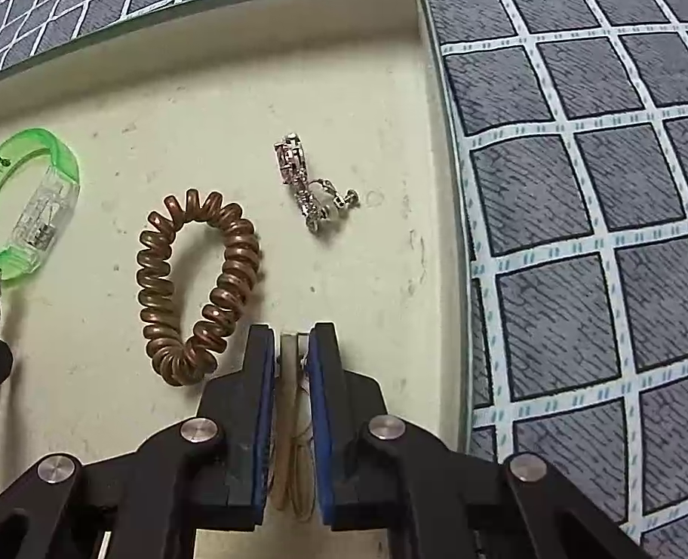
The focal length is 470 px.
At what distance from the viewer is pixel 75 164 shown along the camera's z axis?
175 mm

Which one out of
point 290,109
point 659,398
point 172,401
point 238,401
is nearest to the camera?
point 238,401

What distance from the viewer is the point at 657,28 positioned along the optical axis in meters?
0.14

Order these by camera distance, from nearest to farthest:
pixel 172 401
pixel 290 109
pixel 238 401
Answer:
pixel 238 401
pixel 172 401
pixel 290 109

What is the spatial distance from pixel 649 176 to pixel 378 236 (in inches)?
3.77

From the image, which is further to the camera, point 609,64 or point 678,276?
point 609,64

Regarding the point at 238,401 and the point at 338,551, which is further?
the point at 338,551

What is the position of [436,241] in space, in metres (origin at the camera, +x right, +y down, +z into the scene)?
(0.028, -0.011, 0.137)

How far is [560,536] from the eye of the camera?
0.06m

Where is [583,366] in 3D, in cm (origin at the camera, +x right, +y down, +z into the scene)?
(6.8, 2.6, 11.9)

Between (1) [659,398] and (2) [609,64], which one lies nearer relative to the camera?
(1) [659,398]

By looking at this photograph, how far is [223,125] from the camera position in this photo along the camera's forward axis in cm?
16.6

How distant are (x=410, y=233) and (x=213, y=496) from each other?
0.10 metres

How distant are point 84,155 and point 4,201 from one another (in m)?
0.06

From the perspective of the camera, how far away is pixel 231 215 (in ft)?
0.46

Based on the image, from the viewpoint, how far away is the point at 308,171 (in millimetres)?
152

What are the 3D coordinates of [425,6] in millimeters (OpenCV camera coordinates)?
(28, -83, 125)

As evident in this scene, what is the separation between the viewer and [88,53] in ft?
0.54

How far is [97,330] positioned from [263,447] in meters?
0.10

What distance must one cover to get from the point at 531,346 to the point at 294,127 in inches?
4.26

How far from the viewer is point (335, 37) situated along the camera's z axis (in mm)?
159

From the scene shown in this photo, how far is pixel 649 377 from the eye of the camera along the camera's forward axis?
11.3 cm

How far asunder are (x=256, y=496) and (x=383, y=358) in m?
0.07
